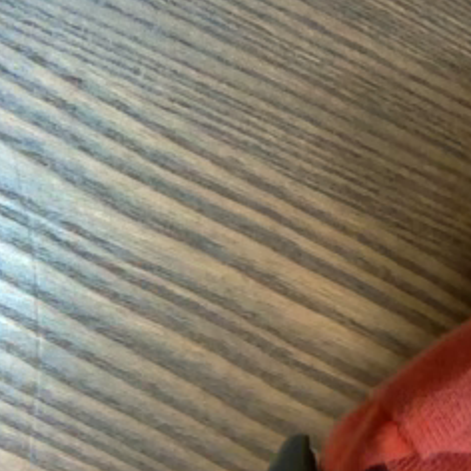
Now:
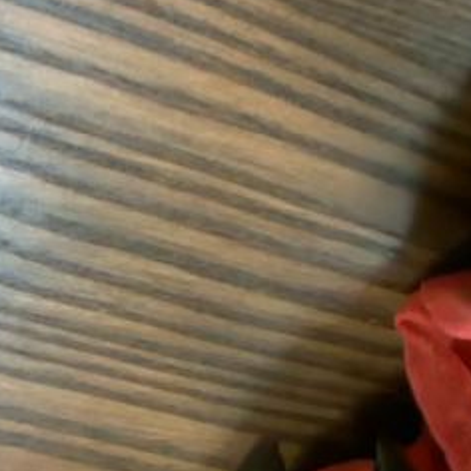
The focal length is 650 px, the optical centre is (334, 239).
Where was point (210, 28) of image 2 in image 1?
[425, 294]
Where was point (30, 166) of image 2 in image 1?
[264, 373]
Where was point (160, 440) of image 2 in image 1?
out of view
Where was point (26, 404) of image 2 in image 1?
out of view
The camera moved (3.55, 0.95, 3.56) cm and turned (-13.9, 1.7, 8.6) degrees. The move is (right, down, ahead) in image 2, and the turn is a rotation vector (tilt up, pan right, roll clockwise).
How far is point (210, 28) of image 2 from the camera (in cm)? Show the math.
Match in image 1: (425, 294)
Lens distortion: small
With the camera's turn undone = (425, 294) rotated by (13.9, -1.7, -8.6) degrees = (402, 123)
Parallax in x = 402 - 210 = 192 px
Pixels from centre = 402 - 334 = 68 px
Depth = (focal length × move right - pixels from centre × move ahead) / parallax = (650 × 3.55 - 68 × 3.56) / 192 = (2307.5 - 242.08) / 192 = 2065.42 / 192 = 10.8 cm
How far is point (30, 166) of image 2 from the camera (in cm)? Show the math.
Match in image 1: (264, 373)
Lens distortion: small
With the camera's turn undone = (264, 373) rotated by (13.9, -1.7, -8.6) degrees = (255, 224)
Parallax in x = 255 - 30 = 225 px
Pixels from centre = 255 - 334 = -79 px
Depth = (focal length × move right - pixels from centre × move ahead) / parallax = (650 × 3.55 - (-79) × 3.56) / 225 = (2307.5 - (-281.24)) / 225 = 2588.74 / 225 = 11.5 cm
